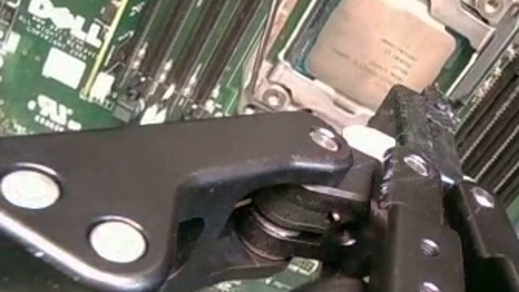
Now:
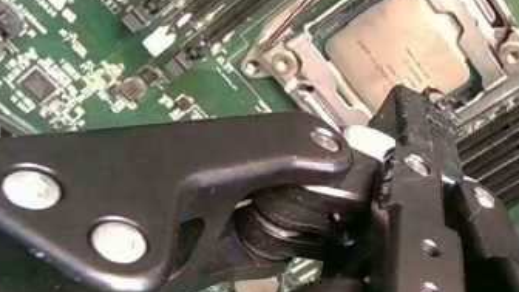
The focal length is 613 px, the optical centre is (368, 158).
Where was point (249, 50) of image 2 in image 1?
[240, 96]
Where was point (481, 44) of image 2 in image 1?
[453, 6]
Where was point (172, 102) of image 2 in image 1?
hidden
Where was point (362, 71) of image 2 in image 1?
[349, 77]
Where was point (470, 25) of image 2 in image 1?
out of view
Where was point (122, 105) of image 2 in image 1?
hidden
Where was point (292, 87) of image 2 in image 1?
hidden
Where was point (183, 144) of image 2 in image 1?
on the gripper
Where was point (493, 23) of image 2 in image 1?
out of view
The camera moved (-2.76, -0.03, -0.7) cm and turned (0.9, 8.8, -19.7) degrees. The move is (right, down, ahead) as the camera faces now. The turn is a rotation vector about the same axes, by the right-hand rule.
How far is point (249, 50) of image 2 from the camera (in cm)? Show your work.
In image 1: (240, 96)
Lens distortion: small
Without the rotation = (240, 96) rotated by (-0.9, -8.8, 19.7) degrees = (168, 46)
Parallax in x = 168 - 249 = -81 px
Pixels from centre = 168 - 368 = -200 px
Depth = (focal length · move right - pixels from centre · move ahead) / parallax = (613 · (-2.76) - (-200) · (-0.7)) / (-81) = (-1691.88 - 140) / (-81) = -1831.88 / (-81) = 22.6 cm
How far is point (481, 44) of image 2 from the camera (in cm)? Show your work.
In image 1: (453, 6)
Lens distortion: small
Without the rotation = (453, 6) rotated by (-0.9, -8.8, 19.7) degrees = (404, 39)
Parallax in x = 404 - 481 = -77 px
Pixels from centre = 404 - 368 = 36 px
Depth = (focal length · move right - pixels from centre · move ahead) / parallax = (613 · (-2.76) - 36 · (-0.7)) / (-77) = (-1691.88 - (-25.2)) / (-77) = -1666.68 / (-77) = 21.6 cm
